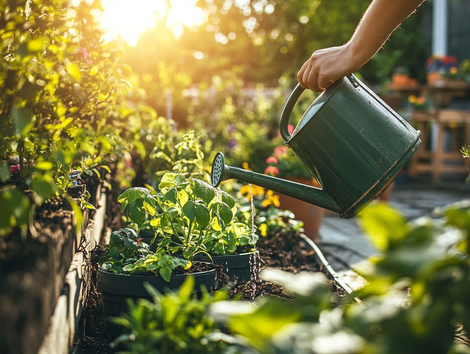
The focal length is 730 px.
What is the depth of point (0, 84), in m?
1.09
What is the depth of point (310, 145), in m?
1.38
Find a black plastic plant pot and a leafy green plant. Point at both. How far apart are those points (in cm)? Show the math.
Black plastic plant pot: at (137, 291), depth ≈ 120.0 cm
Leafy green plant: at (188, 216), depth ≈ 127.1 cm
Difference across the image ≈ 14.3 cm
Depth difference = 127.1 - 120.0 = 7.1 cm
Distance = sqrt(difference across the image^2 + depth difference^2) = sqrt(14.3^2 + 7.1^2) = 16.0 cm
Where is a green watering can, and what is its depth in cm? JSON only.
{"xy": [338, 149], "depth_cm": 136.3}
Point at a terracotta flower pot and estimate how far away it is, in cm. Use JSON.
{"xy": [304, 208], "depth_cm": 221.8}
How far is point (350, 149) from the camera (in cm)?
135.7
